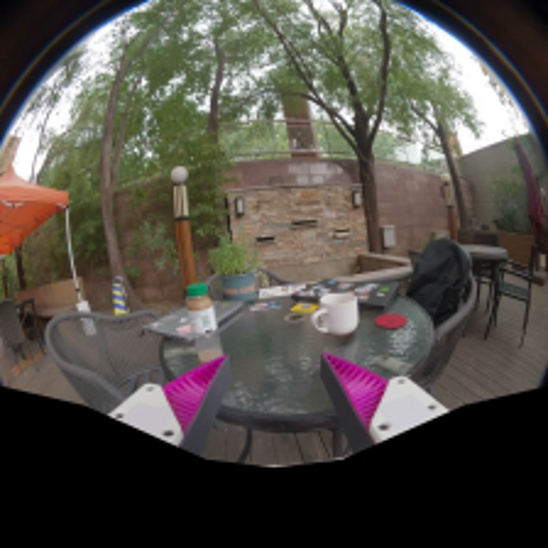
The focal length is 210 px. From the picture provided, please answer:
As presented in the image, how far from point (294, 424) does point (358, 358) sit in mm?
190

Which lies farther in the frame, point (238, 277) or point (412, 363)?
point (238, 277)

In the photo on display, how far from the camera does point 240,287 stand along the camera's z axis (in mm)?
798

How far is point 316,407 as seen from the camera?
0.254 m

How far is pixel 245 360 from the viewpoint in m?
0.412

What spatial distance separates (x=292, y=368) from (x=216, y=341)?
0.154 meters

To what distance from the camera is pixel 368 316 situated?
21.52 inches

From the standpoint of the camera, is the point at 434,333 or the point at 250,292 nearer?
the point at 434,333

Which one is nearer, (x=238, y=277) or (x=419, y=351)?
(x=419, y=351)

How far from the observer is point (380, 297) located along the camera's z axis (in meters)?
0.628

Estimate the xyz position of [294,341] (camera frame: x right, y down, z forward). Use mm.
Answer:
(47, 157, 477)

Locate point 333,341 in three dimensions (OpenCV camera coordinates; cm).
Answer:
(13.3, 15.2, 45.0)

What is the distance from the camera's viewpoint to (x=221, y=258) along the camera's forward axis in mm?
782

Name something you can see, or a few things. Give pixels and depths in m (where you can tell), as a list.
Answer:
- round glass-topped patio table [270, 368]
- red-lidded clear container [392, 321]
- white mug [338, 314]: 0.446 m
- green cap [196, 289]: 0.369 m

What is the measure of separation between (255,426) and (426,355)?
1.116 ft

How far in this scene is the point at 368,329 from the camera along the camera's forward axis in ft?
1.558

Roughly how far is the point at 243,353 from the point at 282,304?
337 mm

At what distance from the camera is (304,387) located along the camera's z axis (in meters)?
0.306
